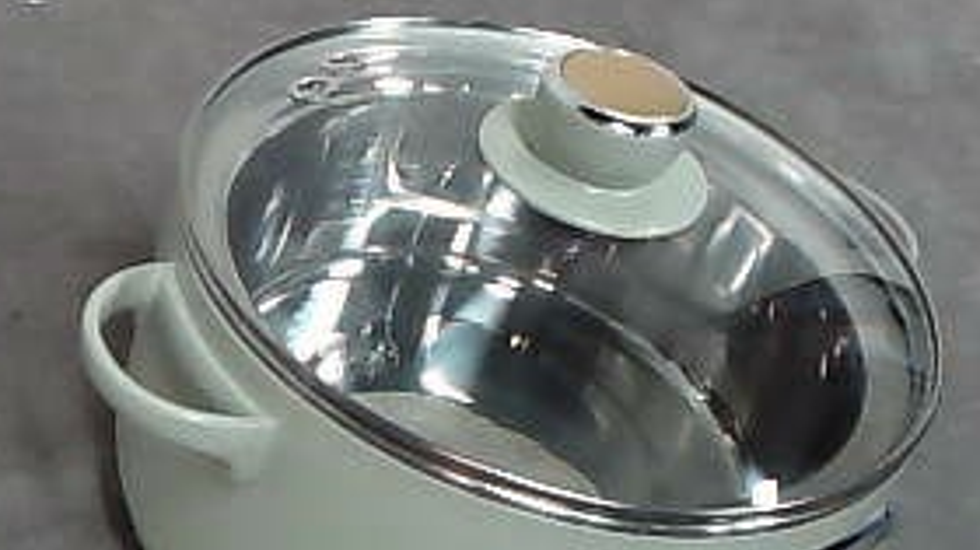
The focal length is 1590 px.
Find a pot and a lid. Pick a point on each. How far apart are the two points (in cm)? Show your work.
Pot: at (516, 345), depth ≈ 58.3 cm
Lid: at (460, 275), depth ≈ 57.3 cm
Offset across the image ≈ 3.3 cm
Depth offset = 58.3 - 57.3 = 1.0 cm
Straight-line distance = √(offset across the image² + depth offset²) = √(3.3² + 1.0²) = 3.4 cm
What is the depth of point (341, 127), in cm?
53.5
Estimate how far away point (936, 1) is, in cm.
98.8
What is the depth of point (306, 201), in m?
0.535
